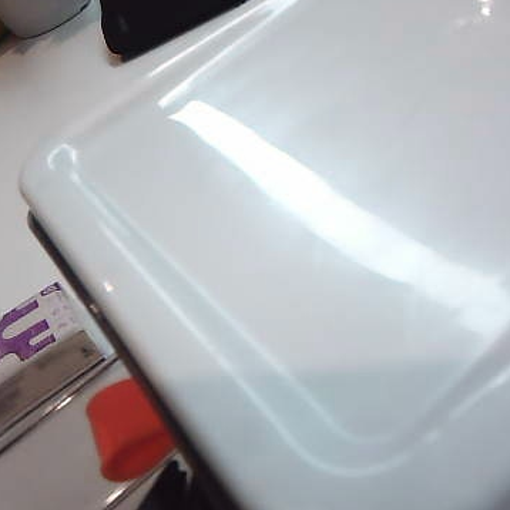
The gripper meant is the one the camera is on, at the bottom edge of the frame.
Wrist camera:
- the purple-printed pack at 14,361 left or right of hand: left
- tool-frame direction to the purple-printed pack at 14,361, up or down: down
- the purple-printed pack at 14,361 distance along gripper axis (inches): 6.7
